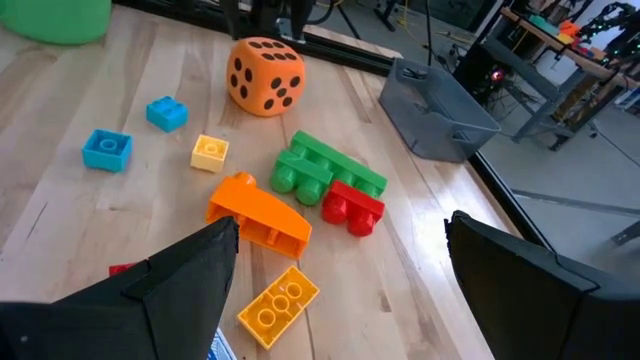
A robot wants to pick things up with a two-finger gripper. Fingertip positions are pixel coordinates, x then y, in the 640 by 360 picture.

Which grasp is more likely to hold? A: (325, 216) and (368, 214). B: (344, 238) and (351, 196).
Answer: B

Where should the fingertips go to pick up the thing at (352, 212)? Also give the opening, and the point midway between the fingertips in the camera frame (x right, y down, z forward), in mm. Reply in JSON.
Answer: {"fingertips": [[314, 204], [381, 222]], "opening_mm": 83, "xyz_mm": [35, 42, 368]}

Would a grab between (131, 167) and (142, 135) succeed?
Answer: No

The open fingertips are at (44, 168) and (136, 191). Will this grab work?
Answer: No

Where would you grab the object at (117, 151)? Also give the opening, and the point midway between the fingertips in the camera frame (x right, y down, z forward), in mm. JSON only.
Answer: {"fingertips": [[77, 150], [140, 163]], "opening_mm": 55, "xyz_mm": [-199, -19, 309]}

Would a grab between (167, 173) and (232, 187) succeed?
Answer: No

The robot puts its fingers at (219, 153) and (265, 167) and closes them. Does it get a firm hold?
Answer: No

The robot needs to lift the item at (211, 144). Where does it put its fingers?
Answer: [[184, 152], [233, 165]]

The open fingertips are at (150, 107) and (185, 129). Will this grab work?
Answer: Yes

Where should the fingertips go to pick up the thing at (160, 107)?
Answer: [[144, 103], [192, 133]]

